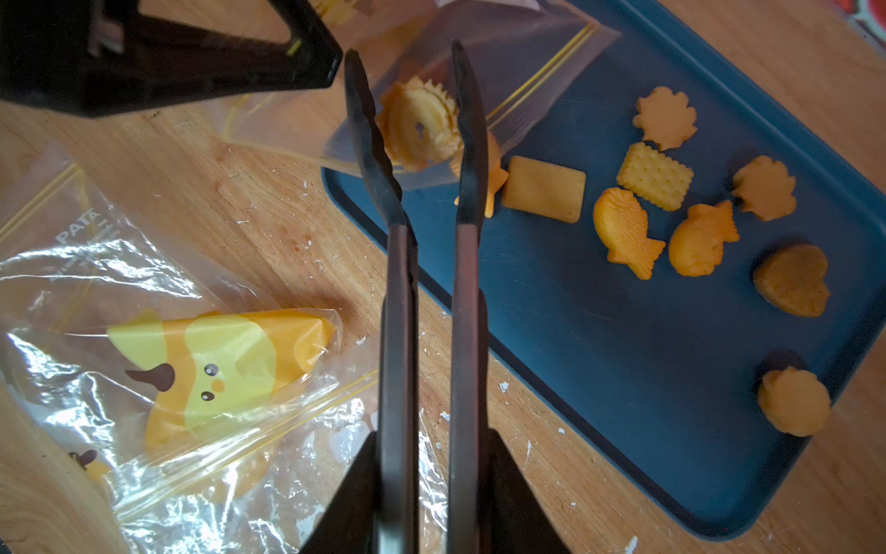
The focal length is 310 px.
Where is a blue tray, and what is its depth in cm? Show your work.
Pixel: (624, 383)
Opposite edges: (544, 401), (788, 112)
Apparent size = √((788 - 544)² + (401 - 112)²) = 378 px
Actual size ≈ 27.2 cm
Depth = focal length × actual size / apparent size = 310 × 27.2 / 378 = 22.3 cm
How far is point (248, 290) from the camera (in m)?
0.22
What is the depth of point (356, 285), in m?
0.23
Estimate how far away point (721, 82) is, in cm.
23.9
